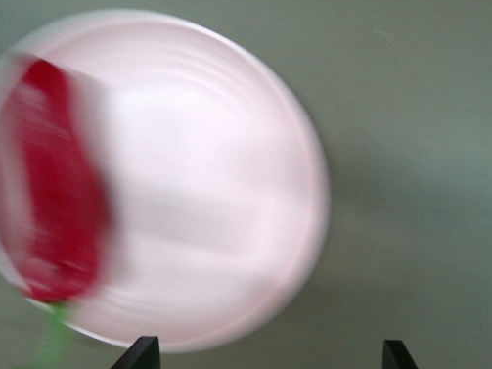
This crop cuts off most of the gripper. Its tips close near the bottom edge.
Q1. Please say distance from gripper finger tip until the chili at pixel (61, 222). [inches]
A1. 5.6 in

